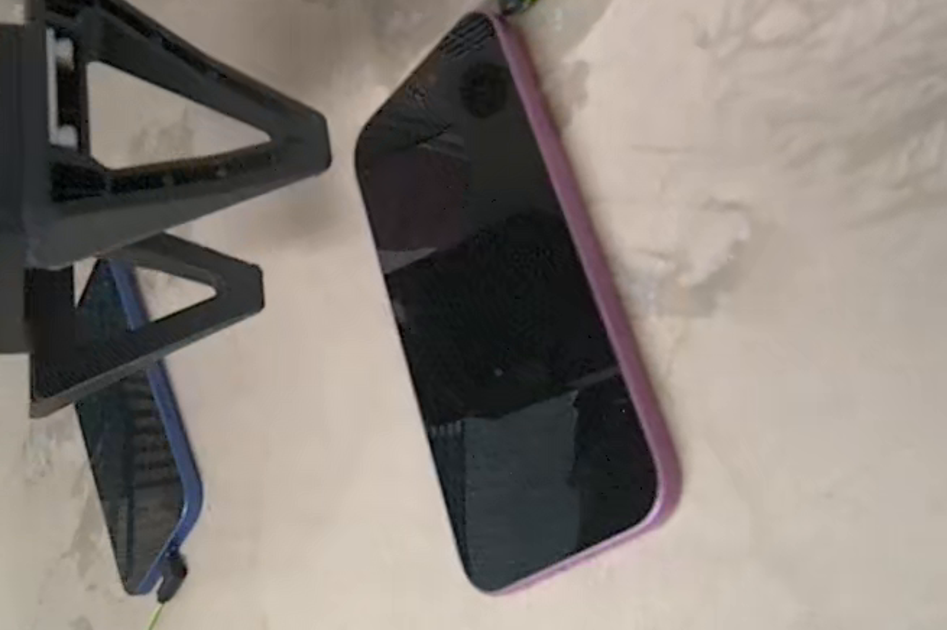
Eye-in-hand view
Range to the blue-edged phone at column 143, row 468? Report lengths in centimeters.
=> Maybe 43.7 centimeters.
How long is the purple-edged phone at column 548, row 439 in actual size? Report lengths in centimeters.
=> It comes to about 14.9 centimeters.
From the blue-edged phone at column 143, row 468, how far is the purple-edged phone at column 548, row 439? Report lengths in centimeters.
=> 23.2 centimeters
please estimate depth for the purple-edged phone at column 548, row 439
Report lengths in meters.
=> That's 0.259 meters.
